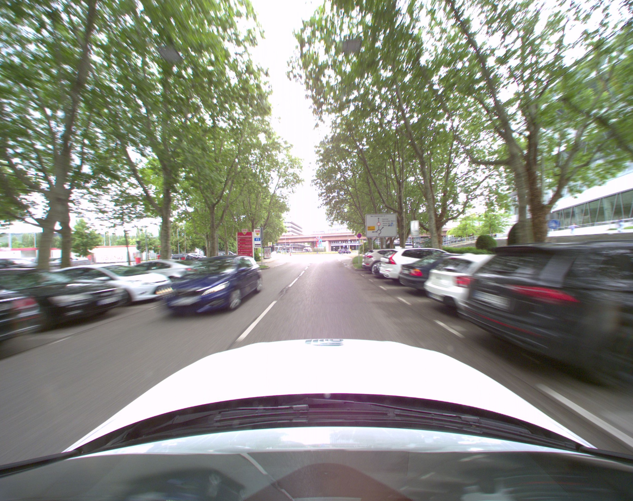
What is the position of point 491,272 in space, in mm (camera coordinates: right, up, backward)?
(2516, -341, -3501)

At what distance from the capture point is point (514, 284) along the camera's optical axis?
302cm

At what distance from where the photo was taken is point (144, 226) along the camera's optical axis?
25.7 metres

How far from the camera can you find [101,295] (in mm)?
6006

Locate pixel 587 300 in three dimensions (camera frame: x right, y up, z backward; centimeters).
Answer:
(294, -56, -261)

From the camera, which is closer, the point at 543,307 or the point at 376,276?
the point at 543,307

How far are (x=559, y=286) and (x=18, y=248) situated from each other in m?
66.5

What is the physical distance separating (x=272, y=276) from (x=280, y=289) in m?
5.55

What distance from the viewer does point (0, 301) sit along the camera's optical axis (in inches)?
148

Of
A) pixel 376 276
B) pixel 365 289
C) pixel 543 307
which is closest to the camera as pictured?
pixel 543 307

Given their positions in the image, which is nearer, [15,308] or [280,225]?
[15,308]

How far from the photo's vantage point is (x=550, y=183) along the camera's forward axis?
22.0 meters

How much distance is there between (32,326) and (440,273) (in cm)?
814

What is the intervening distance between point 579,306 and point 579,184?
26303mm

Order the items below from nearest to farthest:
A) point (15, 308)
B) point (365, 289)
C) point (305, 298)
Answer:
point (15, 308)
point (305, 298)
point (365, 289)

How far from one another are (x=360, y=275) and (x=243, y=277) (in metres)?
8.37

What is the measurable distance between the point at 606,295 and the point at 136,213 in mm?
33649

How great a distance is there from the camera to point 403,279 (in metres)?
8.29

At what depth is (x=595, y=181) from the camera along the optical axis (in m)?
19.5

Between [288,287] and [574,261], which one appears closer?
[574,261]

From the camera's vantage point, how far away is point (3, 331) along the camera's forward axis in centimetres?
376

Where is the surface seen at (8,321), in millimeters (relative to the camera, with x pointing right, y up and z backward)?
(-5028, -1146, -3816)

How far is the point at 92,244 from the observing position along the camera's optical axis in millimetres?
39936
